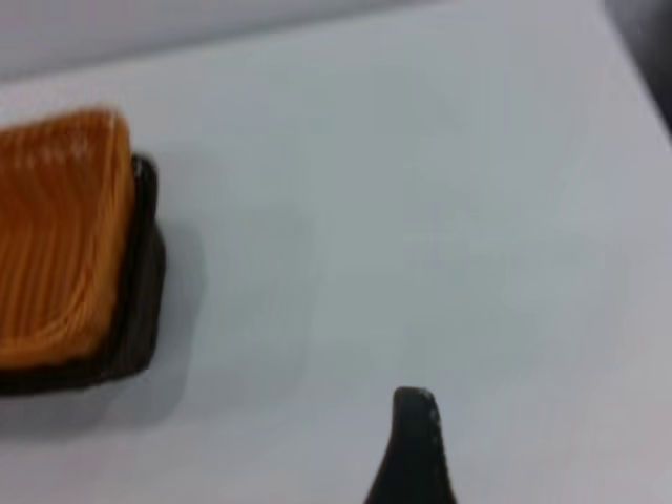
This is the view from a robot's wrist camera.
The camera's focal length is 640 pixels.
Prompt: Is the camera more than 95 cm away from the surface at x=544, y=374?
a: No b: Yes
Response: a

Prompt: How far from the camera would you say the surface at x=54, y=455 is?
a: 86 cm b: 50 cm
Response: b

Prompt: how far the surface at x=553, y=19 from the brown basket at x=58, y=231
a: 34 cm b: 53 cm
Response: b

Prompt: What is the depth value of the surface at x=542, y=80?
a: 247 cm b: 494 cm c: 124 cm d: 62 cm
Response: d

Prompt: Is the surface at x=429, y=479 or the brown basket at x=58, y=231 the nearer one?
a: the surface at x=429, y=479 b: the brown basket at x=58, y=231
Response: a

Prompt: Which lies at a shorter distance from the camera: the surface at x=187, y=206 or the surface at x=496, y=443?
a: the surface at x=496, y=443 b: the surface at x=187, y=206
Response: a

